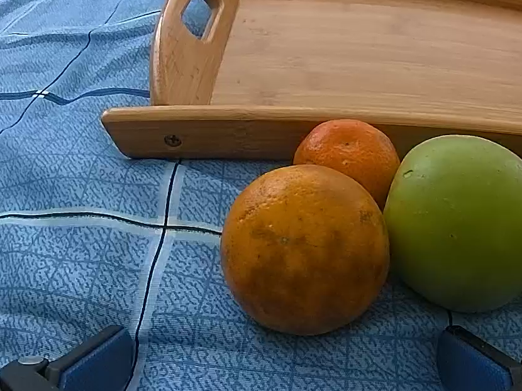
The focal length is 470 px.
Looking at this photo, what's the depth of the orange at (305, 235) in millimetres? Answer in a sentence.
Looking through the camera, the orange at (305, 235) is about 129mm away.

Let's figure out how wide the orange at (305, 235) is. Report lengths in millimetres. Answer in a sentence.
The estimated width of the orange at (305, 235) is 50mm.

